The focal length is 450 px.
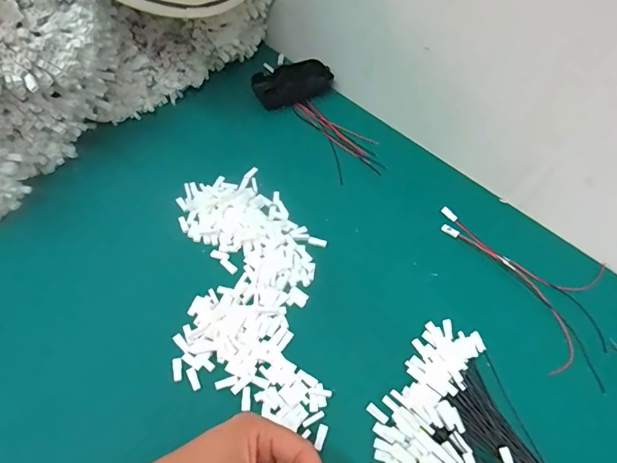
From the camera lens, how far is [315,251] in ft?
1.57

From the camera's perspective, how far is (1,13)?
38.5cm

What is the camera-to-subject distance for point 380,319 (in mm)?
443

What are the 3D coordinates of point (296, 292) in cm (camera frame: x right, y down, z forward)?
(-1.1, 6.0, 44.8)

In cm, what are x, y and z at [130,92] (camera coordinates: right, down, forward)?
(-21.7, -16.9, 55.0)

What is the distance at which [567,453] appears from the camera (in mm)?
380

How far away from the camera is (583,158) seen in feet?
1.50

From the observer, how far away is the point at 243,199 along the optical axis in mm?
500

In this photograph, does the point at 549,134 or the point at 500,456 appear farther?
the point at 549,134

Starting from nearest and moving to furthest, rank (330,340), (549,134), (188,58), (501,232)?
(330,340), (549,134), (501,232), (188,58)

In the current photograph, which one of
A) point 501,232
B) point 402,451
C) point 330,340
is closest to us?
point 402,451

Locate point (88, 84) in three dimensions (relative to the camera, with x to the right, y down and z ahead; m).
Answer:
(-0.236, -0.157, 0.486)

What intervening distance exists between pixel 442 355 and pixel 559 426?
11.4cm

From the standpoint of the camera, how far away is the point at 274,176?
0.54 metres

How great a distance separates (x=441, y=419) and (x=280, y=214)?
0.26 meters

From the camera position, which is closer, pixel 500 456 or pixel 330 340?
pixel 500 456

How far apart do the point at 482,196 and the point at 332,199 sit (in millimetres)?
185

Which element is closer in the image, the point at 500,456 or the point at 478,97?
the point at 500,456

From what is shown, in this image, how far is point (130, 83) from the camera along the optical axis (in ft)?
1.79

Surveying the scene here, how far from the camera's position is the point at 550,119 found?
1.517 ft

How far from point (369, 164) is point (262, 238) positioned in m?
0.17

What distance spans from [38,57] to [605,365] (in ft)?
1.99

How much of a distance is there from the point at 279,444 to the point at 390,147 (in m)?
0.39
